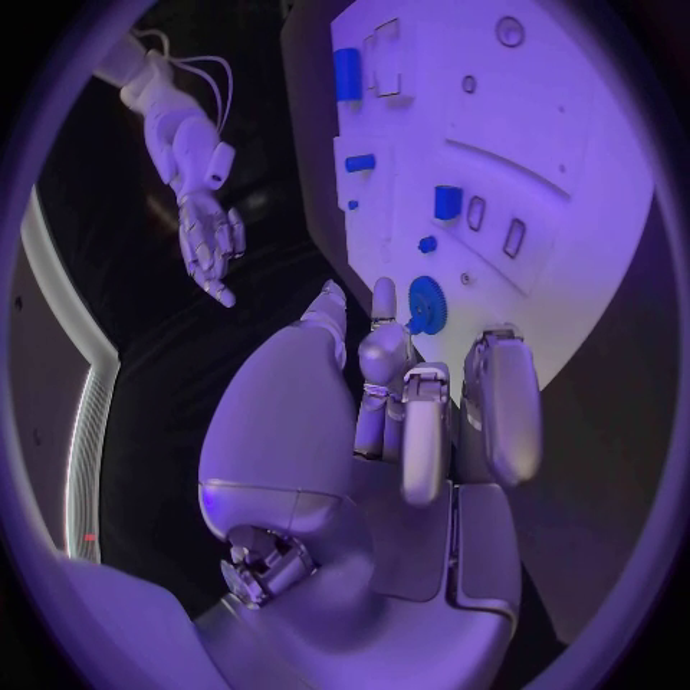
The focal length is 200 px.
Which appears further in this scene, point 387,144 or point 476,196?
point 387,144

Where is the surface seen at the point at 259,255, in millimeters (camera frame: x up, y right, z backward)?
(429, -524, -1056)

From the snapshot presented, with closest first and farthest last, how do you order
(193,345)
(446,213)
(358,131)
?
(446,213), (358,131), (193,345)

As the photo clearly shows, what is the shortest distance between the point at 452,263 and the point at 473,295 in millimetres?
34

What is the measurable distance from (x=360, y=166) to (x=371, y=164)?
1.6 cm

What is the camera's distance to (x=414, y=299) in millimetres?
237

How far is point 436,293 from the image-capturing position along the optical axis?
0.679 ft

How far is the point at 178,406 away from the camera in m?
0.711

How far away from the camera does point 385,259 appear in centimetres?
29.3

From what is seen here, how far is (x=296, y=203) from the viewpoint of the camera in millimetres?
1004

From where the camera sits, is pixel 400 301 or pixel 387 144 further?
pixel 400 301

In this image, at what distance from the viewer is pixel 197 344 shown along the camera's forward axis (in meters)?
0.816

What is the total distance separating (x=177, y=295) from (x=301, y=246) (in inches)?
29.84

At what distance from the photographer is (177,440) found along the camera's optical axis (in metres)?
0.659

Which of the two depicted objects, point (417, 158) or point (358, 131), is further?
point (358, 131)

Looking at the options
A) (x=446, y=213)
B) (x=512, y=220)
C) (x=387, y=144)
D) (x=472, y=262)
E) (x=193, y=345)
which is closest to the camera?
(x=512, y=220)

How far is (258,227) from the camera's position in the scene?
1.019 m

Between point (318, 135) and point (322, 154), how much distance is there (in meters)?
0.037

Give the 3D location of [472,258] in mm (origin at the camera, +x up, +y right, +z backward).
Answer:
(65, 115, -155)

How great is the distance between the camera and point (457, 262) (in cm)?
17.3

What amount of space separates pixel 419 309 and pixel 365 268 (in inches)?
6.50

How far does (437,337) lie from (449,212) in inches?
5.52

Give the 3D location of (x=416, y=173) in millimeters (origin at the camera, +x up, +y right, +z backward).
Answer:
(147, 72, -172)
